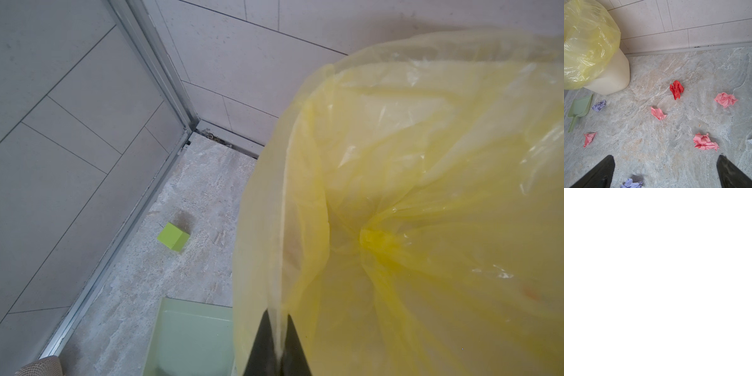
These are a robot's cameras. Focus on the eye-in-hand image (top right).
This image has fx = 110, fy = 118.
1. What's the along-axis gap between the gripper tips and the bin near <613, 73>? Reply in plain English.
Looks like 37.6 centimeters.
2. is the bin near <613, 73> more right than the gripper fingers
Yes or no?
no
